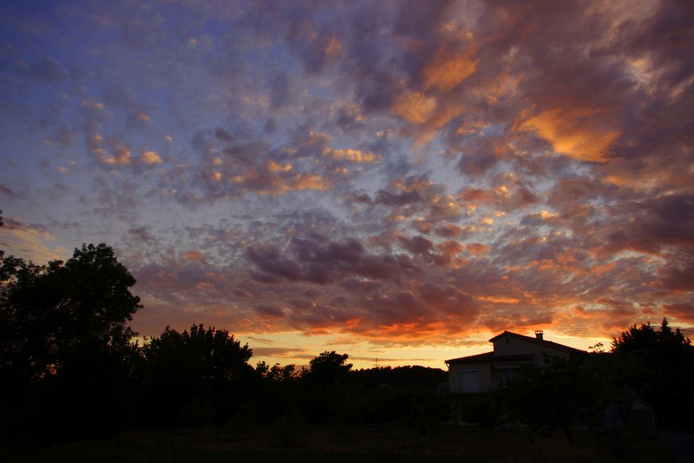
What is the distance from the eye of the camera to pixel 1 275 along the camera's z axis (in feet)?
114

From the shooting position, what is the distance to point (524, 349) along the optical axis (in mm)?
43906

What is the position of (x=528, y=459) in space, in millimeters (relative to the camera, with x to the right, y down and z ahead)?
(5954, 7468, 15164)

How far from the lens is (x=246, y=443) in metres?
27.4

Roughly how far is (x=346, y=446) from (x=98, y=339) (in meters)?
15.3

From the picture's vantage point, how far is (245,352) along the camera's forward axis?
2357 inches

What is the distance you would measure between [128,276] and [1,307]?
8915 mm

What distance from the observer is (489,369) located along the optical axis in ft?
145

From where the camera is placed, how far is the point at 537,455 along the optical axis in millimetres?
15648

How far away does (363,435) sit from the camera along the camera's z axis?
3562cm

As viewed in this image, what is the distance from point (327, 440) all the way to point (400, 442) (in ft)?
16.8

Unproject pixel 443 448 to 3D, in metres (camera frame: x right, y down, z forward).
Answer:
(5.22, 11.75, 25.09)

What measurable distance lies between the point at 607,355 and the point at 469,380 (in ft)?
48.8

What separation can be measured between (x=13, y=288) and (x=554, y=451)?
1520 inches

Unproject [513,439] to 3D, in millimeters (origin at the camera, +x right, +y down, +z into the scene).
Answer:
(10501, 13110, 29203)

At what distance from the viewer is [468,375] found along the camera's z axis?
45.6 m

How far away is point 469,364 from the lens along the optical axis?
4578cm
